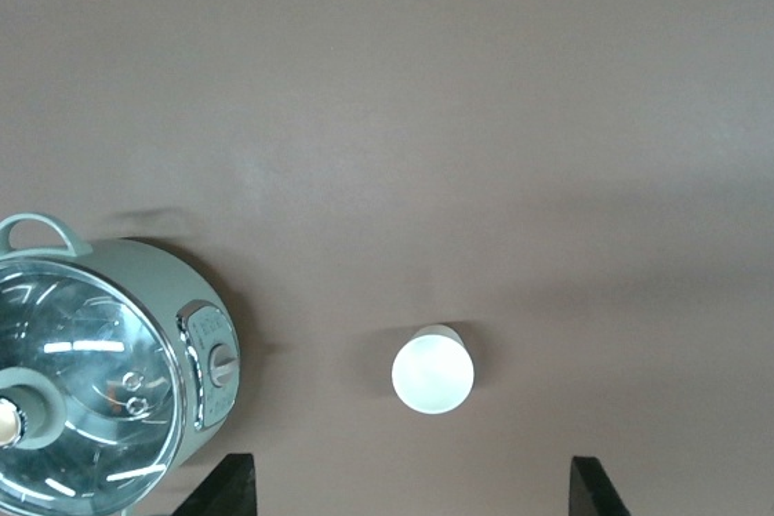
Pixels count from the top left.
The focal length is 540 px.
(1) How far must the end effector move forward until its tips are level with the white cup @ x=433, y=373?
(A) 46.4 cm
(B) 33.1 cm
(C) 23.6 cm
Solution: (B)
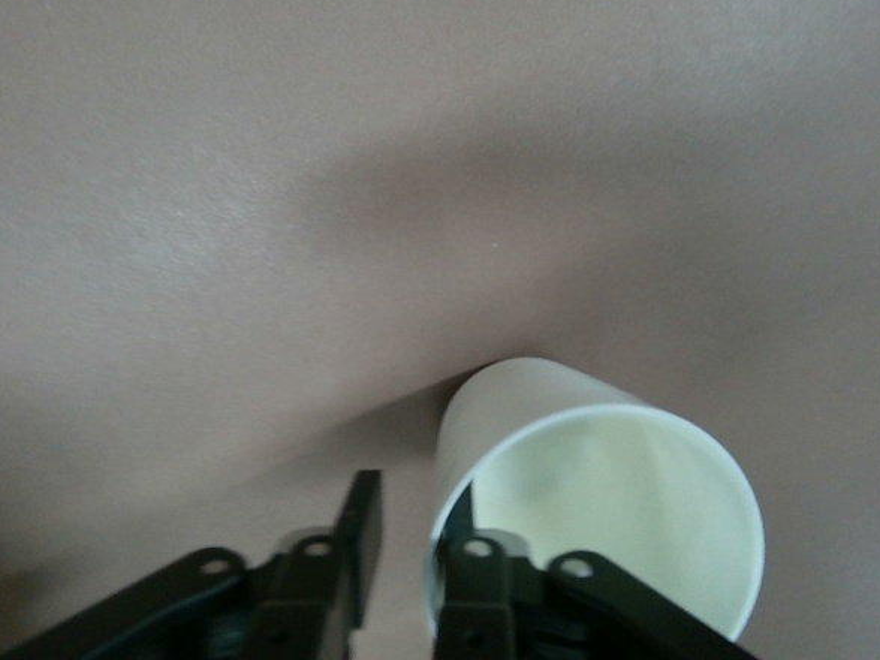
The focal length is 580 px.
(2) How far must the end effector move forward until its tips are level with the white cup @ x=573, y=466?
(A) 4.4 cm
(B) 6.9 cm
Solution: (A)
